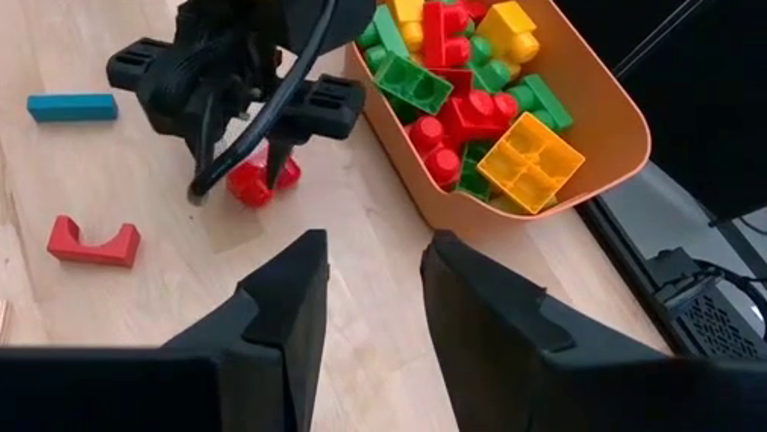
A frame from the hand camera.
1. The arm nudges the green brick near 534,96 directly toward the green block near 406,82. In which image direction does the green brick near 534,96 move, right or left?
left
2. If the column index for the green brick near 534,96 were accidentally copied from the green block near 406,82, would it be too large or too small, with columns numbered left to right?
too small
